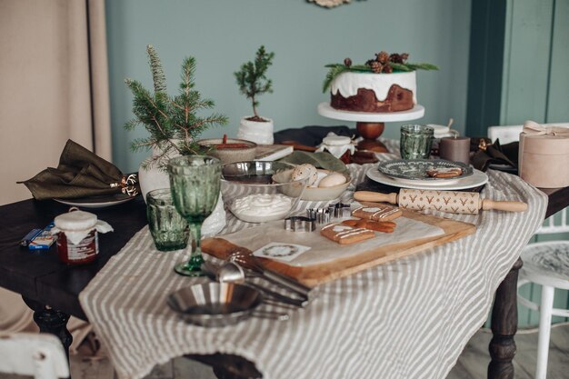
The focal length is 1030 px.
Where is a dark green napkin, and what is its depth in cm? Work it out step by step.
Location: (76, 176)
Endpoints: (18, 182), (120, 171)
Size in the image = √((120 − 18)² + (182 − 171)²) = 103 px
Physical size ≈ 21.6 cm
Distance = focal length × physical size ÷ size in the image = 1030 × 21.6 ÷ 103 = 216.0 cm
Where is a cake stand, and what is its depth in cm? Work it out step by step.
Location: (371, 123)
Endpoints: (318, 113), (422, 116)
Size in the image = √((422 − 318)² + (116 − 113)²) = 104 px
Physical size ≈ 27.1 cm
Distance = focal length × physical size ÷ size in the image = 1030 × 27.1 ÷ 104 = 268.4 cm
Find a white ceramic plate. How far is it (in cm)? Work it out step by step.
Location: (429, 184)
Endpoints: (367, 176), (485, 183)
Size in the image = √((485 − 367)² + (183 − 176)²) = 118 px
Physical size ≈ 25.4 cm
Distance = focal length × physical size ÷ size in the image = 1030 × 25.4 ÷ 118 = 221.7 cm
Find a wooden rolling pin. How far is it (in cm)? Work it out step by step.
Location: (439, 201)
Endpoints: (354, 195), (526, 206)
Size in the image = √((526 − 354)² + (206 − 195)²) = 172 px
Physical size ≈ 34.6 cm
Distance = focal length × physical size ÷ size in the image = 1030 × 34.6 ÷ 172 = 207.2 cm
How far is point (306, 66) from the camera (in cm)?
352.2
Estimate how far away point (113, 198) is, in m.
2.151
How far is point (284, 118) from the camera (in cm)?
353.1
